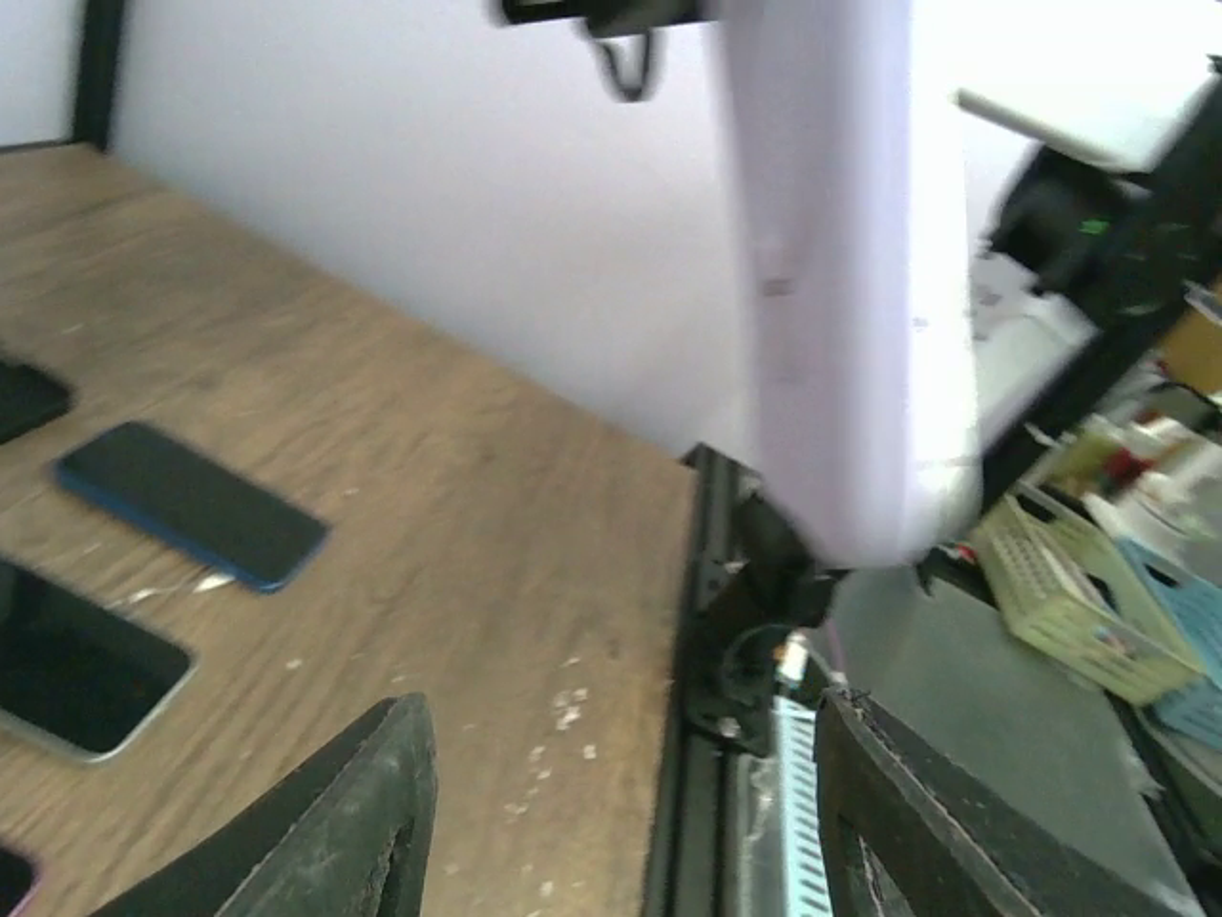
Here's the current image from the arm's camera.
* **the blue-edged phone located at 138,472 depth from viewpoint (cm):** 45.0
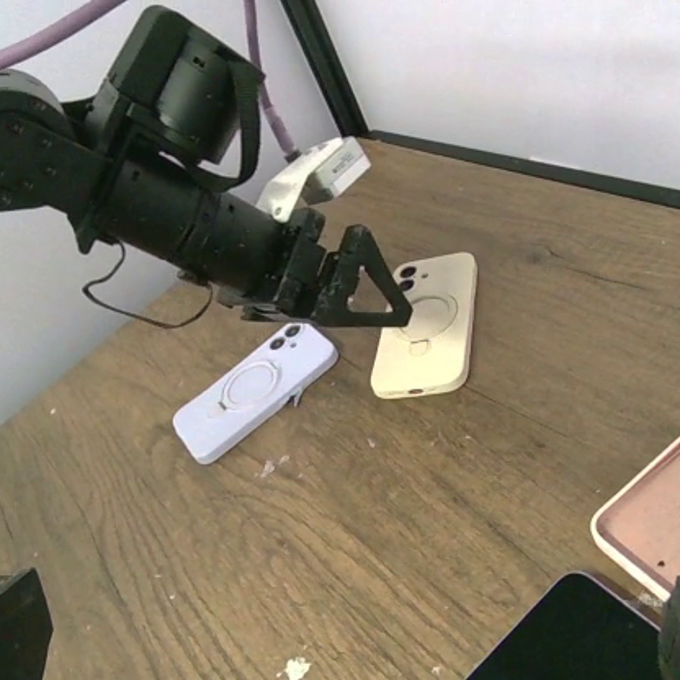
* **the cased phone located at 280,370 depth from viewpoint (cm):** 55.6
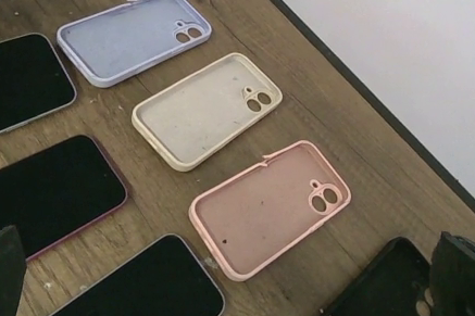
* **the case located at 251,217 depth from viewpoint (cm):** 36.3
